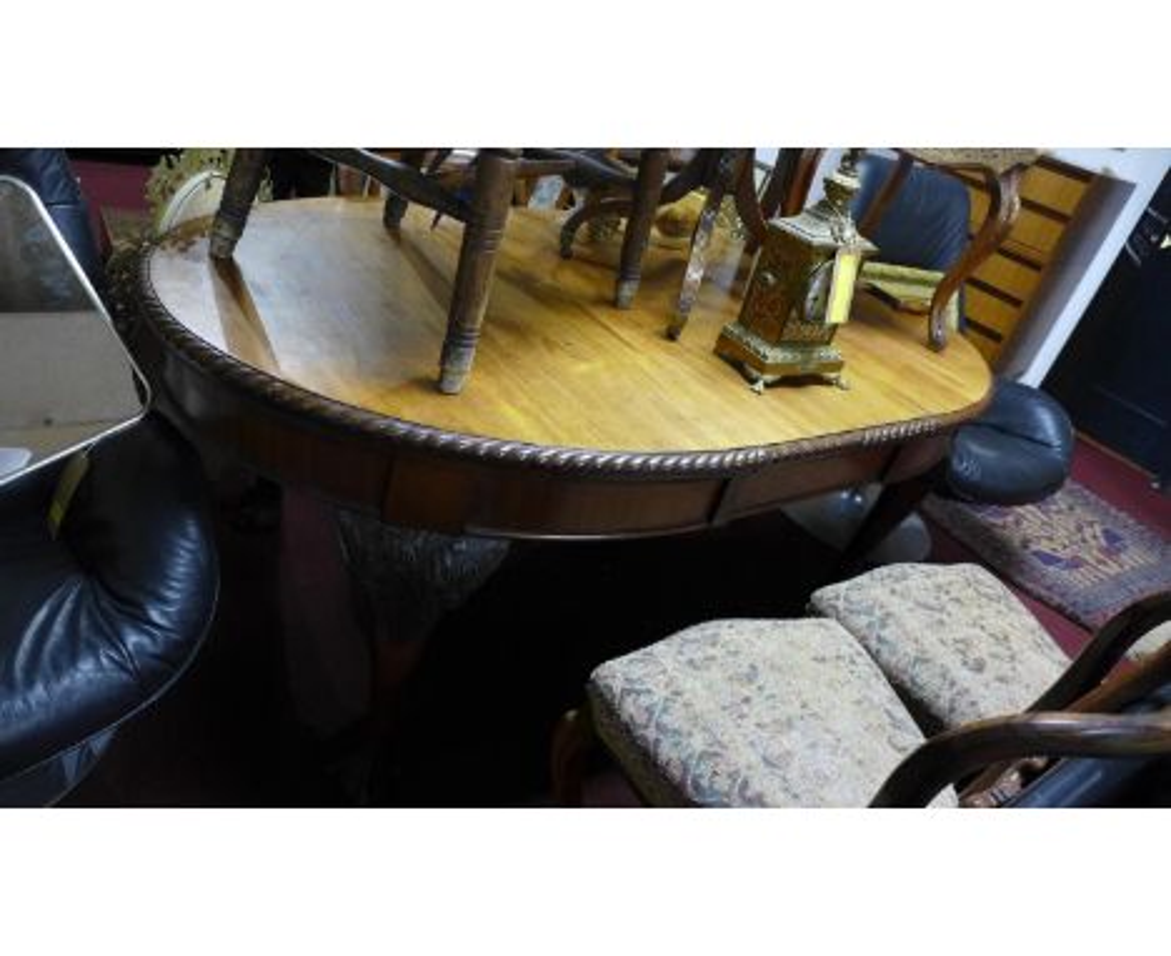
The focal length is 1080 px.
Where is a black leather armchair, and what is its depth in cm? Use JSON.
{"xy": [1014, 409], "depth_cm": 258.7}
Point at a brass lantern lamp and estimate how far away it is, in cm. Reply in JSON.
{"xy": [801, 289], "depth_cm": 151.5}
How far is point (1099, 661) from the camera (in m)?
1.361
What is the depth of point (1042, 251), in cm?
358.4
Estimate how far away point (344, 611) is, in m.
2.050
